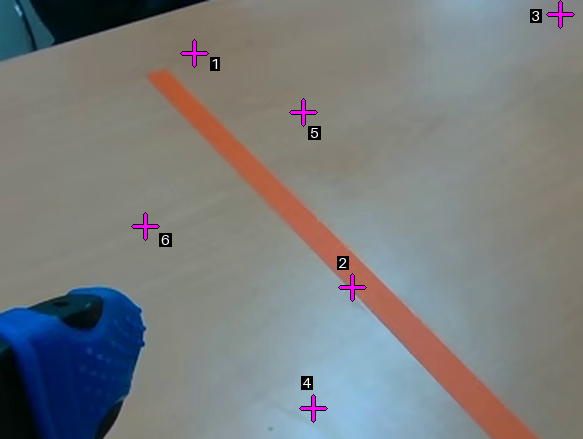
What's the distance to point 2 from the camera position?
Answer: 391 mm.
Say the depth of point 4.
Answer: 334 mm.
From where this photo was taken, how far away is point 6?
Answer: 437 mm.
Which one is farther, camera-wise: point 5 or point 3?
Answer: Point 3.
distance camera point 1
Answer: 580 mm.
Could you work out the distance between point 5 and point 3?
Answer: 273 mm.
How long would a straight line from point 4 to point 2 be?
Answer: 85 mm.
